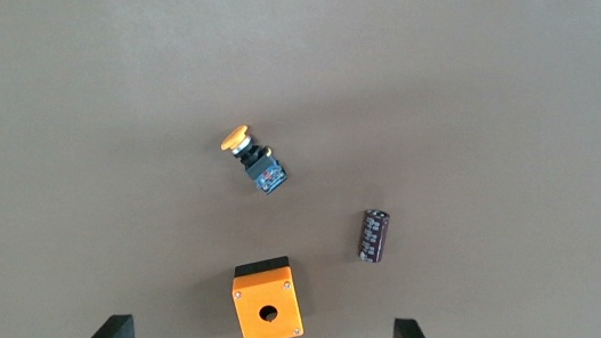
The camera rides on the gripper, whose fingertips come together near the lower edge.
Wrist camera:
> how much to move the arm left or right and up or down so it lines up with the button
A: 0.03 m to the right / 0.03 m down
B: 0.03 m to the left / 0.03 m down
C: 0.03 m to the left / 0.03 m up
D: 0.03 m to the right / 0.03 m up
C
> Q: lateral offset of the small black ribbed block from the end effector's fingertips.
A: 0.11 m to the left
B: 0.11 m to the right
B
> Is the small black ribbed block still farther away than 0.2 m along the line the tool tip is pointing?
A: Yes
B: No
A
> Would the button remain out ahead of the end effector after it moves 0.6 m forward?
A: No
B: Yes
A
